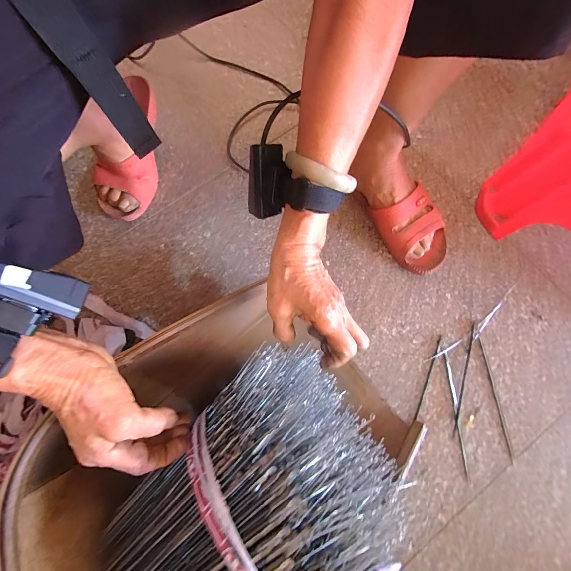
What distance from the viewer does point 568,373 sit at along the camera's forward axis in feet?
1.340

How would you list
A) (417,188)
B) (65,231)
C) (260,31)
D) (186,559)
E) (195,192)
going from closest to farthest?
(186,559)
(65,231)
(417,188)
(195,192)
(260,31)

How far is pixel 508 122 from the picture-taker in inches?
20.43

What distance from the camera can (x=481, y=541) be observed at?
1.182 feet

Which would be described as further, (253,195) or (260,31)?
(260,31)

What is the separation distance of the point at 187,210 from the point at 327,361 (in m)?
0.347

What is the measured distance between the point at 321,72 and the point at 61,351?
0.938 feet

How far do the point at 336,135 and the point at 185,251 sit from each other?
314 millimetres

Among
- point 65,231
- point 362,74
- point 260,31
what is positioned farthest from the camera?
point 260,31

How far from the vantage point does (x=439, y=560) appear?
1.173 ft

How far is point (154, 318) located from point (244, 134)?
0.362 metres

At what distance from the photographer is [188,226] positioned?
46.9 centimetres

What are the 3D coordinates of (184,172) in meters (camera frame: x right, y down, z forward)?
(-0.176, -0.198, 0.496)

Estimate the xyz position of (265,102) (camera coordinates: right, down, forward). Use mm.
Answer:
(-38, -343, 532)

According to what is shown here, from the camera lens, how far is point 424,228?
0.425 meters

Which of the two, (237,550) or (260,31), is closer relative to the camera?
(237,550)

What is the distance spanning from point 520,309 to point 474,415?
0.178 m

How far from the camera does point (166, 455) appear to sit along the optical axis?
26.4cm

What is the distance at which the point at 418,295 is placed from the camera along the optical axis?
0.441 metres

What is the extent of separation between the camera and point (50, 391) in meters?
0.198

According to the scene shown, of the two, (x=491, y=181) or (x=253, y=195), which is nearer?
(x=253, y=195)

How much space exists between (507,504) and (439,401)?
146mm

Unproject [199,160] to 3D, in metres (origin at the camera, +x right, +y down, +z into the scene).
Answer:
(-0.154, -0.224, 0.505)
